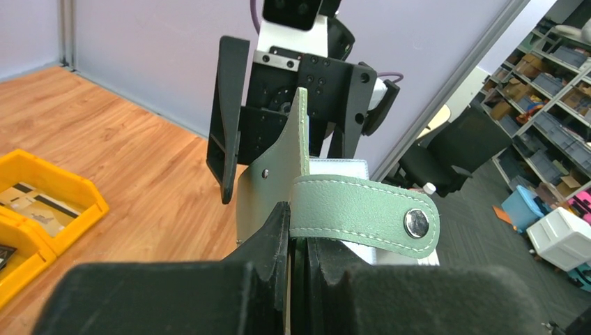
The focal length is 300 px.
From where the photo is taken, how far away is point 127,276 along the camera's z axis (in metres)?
0.033

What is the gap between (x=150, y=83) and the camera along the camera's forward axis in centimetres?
93.1

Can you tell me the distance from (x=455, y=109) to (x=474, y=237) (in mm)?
1541

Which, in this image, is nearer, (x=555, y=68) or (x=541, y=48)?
(x=555, y=68)

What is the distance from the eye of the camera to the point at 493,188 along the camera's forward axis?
4088mm

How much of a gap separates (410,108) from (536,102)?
16.416ft

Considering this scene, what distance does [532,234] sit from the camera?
3230mm

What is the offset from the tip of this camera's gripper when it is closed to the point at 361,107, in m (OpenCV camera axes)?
(0.047, -0.067, 0.083)

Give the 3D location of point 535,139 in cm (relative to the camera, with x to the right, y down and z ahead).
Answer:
(341.7, -44.6, 432.7)

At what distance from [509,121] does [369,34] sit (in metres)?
5.277

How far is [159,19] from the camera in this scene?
817mm

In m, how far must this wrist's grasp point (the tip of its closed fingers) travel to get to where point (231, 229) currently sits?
0.597

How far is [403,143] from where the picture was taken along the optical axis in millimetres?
881

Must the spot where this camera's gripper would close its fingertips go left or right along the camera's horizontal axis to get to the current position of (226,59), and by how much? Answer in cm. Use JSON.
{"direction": "left", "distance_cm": 5.3}

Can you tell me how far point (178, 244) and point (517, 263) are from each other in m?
3.351

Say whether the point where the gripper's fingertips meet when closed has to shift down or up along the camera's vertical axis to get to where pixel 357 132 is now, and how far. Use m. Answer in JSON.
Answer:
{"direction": "up", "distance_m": 0.047}

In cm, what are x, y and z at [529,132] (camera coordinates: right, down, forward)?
(344.1, -56.7, 447.9)

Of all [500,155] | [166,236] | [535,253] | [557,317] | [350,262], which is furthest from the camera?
[500,155]

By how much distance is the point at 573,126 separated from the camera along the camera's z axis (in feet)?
12.840

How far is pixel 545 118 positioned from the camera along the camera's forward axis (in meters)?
4.225

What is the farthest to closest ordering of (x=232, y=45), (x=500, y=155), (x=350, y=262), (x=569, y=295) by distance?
(x=500, y=155) → (x=569, y=295) → (x=232, y=45) → (x=350, y=262)

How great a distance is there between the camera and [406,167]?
2.404m

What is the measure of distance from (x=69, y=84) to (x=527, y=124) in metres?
5.376

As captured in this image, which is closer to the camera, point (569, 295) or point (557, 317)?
point (557, 317)

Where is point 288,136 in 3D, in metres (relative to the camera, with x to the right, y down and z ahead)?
(-0.006, -0.016, 0.141)

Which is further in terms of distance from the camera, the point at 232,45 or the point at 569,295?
the point at 569,295

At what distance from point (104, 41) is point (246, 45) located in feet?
2.946
